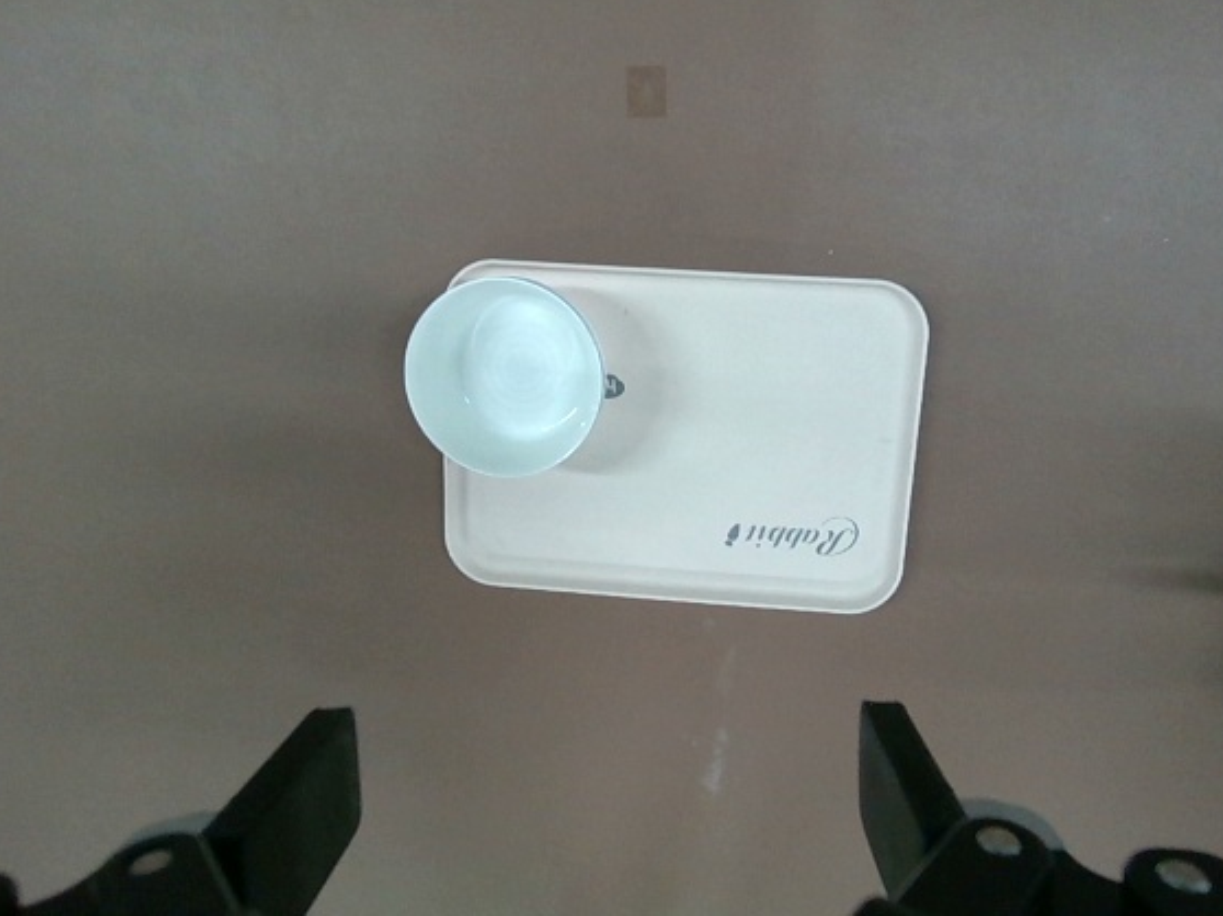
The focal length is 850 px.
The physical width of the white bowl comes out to 0.121 m.
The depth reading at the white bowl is 0.540 m.
